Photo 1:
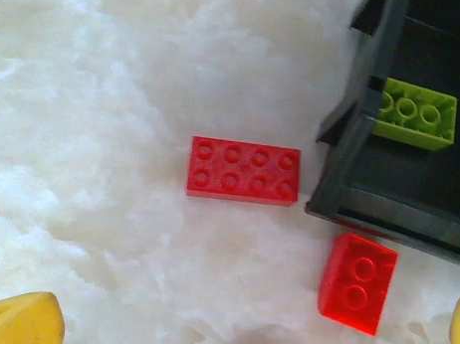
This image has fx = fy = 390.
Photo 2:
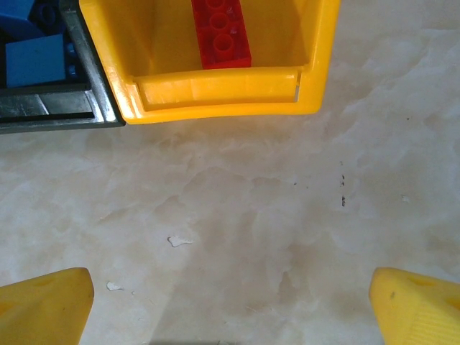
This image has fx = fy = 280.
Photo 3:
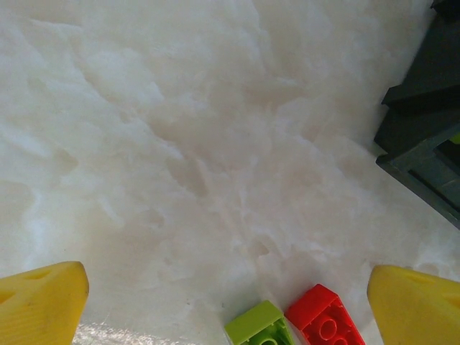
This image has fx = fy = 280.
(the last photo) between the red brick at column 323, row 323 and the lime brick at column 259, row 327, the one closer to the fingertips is the lime brick.
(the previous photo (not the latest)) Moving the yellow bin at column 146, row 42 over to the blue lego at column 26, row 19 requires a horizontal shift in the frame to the left.
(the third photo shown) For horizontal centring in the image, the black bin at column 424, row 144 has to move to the left.
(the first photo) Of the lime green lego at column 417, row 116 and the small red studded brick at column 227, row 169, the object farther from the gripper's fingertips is the lime green lego.
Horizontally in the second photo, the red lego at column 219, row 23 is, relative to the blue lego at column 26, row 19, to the right.
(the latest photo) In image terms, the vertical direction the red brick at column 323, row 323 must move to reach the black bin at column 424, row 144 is up.
